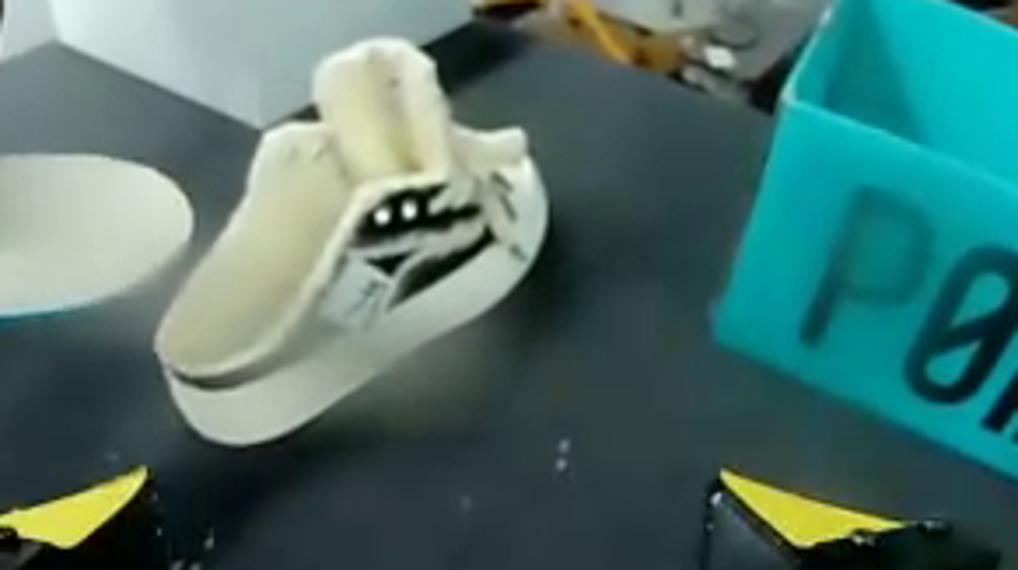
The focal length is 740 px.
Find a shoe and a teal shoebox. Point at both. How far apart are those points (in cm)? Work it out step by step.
Shoe: at (386, 222), depth ≈ 35.2 cm
Teal shoebox: at (1002, 250), depth ≈ 26.4 cm
Gap across the image ≈ 27.9 cm
Depth gap = 35.2 - 26.4 = 8.8 cm
Total distance = sqrt(gap across the image^2 + depth gap^2) = sqrt(27.9^2 + 8.8^2) = 29.3 cm
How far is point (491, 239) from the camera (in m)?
0.407
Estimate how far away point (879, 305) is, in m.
0.321
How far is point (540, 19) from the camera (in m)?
2.455
